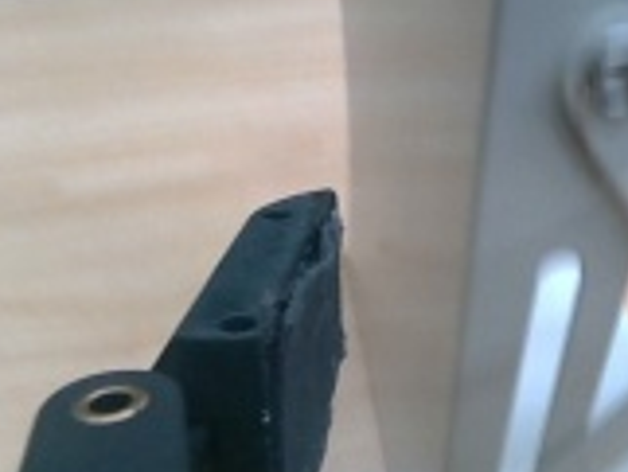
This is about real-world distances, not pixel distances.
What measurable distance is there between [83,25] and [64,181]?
125mm

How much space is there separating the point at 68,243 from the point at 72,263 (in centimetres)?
1.1

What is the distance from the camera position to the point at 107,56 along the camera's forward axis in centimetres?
39.6

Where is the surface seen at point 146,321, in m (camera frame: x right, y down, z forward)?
(-0.050, 0.026, 0.271)

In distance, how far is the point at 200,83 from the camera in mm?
377

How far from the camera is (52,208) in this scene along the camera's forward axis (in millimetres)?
314

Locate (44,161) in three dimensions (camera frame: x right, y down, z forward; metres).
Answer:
(-0.099, -0.028, 0.336)

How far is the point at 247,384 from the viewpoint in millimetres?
75

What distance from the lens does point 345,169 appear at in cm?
32.8

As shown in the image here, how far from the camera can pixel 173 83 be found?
0.377m

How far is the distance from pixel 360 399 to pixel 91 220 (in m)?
0.122

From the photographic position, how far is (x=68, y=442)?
0.066m

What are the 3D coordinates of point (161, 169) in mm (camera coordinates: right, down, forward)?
(-55, -25, 330)

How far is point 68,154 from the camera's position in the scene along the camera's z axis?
339 mm

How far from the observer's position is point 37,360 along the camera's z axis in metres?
0.260
